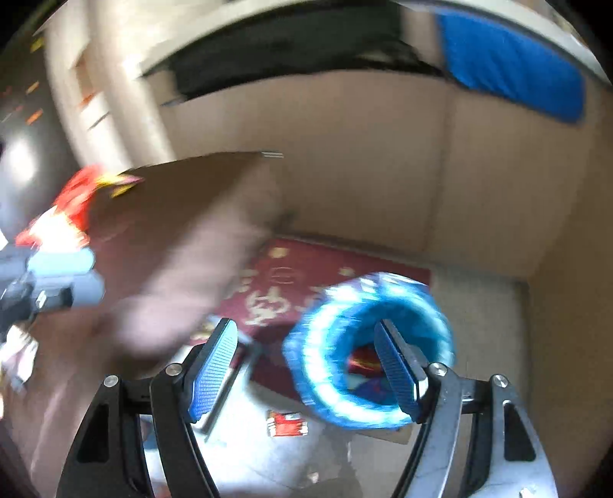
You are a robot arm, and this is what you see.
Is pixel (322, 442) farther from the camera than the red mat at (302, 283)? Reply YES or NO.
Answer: NO
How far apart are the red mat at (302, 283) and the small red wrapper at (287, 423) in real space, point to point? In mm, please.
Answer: About 441 mm
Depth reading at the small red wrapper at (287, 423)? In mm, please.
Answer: About 496 mm
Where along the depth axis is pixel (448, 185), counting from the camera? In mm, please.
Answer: About 473 mm
